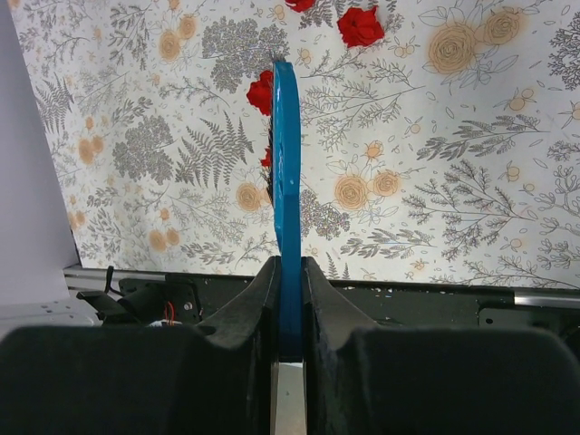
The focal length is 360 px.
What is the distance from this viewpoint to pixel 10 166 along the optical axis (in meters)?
0.70

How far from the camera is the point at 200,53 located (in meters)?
0.47

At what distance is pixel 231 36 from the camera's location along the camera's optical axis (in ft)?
1.43

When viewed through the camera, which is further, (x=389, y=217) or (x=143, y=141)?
(x=143, y=141)

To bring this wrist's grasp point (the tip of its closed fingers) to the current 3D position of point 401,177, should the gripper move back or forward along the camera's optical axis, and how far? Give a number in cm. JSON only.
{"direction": "forward", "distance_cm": 22.9}

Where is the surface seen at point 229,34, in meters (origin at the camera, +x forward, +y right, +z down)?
(0.437, -0.079, -0.231)

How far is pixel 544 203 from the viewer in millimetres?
321

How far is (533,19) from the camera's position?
29.5 cm

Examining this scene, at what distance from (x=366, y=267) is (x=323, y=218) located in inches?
3.09

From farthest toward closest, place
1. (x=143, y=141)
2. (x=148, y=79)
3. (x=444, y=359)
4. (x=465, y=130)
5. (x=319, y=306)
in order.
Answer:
(x=143, y=141) → (x=148, y=79) → (x=465, y=130) → (x=319, y=306) → (x=444, y=359)

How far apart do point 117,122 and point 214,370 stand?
24.79 inches

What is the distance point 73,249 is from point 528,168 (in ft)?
2.85

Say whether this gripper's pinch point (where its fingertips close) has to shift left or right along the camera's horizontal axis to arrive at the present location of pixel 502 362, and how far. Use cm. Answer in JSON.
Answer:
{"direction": "right", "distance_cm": 2.1}

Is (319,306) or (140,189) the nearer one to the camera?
(319,306)

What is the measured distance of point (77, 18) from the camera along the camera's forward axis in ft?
1.86

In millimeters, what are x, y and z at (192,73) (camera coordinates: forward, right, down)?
(480, -137, -200)

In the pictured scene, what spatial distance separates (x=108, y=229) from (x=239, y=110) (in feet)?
1.25

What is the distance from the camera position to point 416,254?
0.39 m

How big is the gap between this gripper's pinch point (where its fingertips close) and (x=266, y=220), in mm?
332

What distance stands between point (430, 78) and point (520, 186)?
133mm

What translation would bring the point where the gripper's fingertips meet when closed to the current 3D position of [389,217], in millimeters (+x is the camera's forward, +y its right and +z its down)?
(246, 108, -24)

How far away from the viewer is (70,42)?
0.59 metres

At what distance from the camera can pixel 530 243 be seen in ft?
1.10

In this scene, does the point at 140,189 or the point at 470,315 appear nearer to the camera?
the point at 470,315

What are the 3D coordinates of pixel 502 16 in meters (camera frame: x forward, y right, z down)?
(0.304, 0.181, -0.177)

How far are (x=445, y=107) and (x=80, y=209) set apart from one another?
2.208ft

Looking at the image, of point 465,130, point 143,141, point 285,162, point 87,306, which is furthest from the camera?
point 143,141
